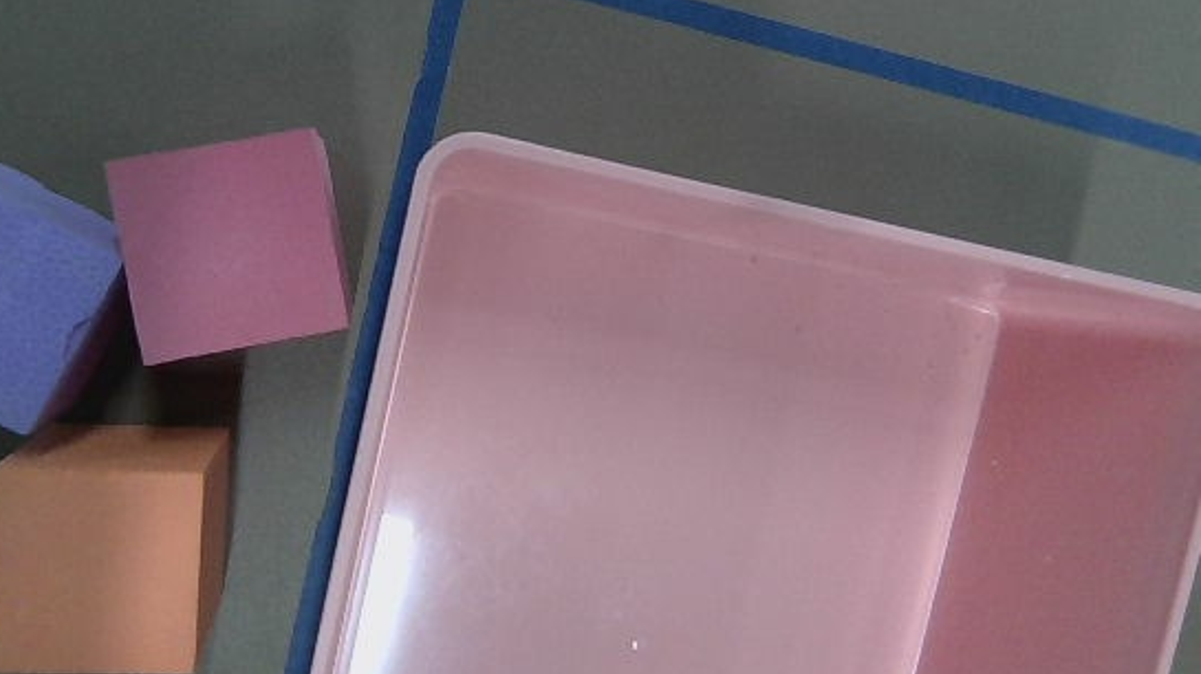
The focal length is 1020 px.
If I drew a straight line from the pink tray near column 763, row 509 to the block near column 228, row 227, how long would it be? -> 222 millimeters.
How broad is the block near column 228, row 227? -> 60 millimeters.
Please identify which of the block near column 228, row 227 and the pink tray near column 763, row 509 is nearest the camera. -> The block.
